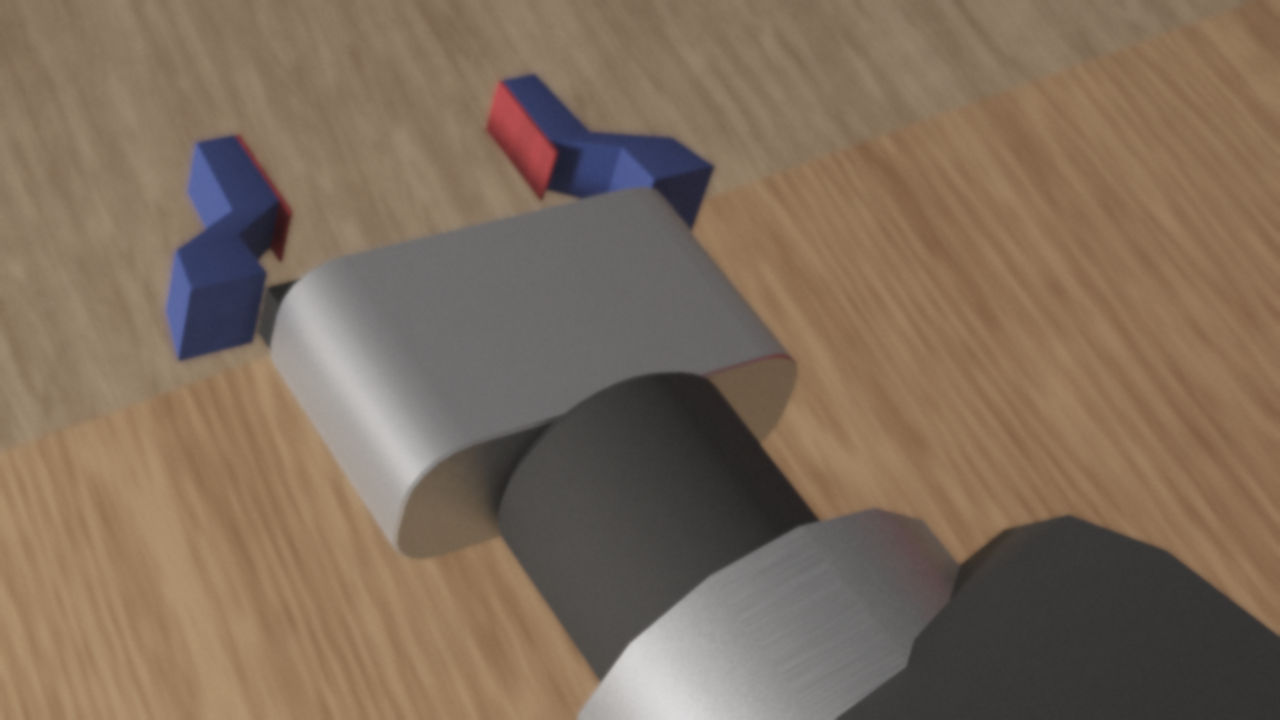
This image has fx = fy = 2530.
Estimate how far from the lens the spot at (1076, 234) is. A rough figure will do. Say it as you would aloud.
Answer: One hundred three centimetres.
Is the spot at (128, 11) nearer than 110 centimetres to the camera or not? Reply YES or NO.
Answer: NO.
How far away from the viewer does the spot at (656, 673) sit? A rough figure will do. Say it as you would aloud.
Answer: Forty-five centimetres.
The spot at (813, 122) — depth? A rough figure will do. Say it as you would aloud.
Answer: Two hundred twenty-five centimetres.
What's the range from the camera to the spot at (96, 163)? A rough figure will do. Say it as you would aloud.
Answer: Two hundred twenty-nine centimetres.
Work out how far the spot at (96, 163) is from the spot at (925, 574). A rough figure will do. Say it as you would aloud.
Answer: One hundred ninety-three centimetres.
